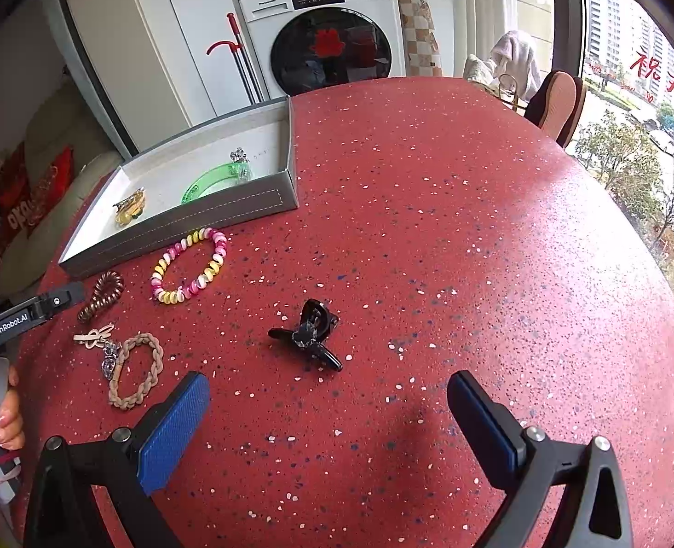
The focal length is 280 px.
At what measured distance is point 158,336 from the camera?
168mm

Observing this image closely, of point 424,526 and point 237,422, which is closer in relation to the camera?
point 424,526

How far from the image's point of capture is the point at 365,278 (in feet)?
0.56

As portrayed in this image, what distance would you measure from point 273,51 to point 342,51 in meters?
0.28

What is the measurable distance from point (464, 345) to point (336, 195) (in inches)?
5.86

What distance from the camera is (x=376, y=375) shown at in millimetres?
135

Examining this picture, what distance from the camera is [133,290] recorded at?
0.20 metres

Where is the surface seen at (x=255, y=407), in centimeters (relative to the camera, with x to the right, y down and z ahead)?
(-4.3, 7.0, 13.3)

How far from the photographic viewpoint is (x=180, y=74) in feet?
2.42

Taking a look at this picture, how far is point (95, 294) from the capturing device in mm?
193

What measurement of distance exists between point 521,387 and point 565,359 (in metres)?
0.04

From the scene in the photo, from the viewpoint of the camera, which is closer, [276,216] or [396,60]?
[276,216]

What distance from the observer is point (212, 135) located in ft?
1.10

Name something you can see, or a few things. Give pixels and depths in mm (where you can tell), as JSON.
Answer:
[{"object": "brown chair", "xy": [560, 102]}, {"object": "grey tray", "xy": [174, 227], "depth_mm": 208}, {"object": "braided tan bracelet", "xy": [136, 370]}, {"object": "round red speckled table", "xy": [473, 208], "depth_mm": 193}, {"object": "pink-and-yellow bead bracelet", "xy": [190, 266]}, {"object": "brown spiral hair tie", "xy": [103, 294]}]

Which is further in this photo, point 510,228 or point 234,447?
point 510,228

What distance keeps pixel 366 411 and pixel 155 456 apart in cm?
9.6

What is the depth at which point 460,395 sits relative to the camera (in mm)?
94

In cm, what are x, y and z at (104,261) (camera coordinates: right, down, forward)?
(-23.9, -1.8, 21.9)
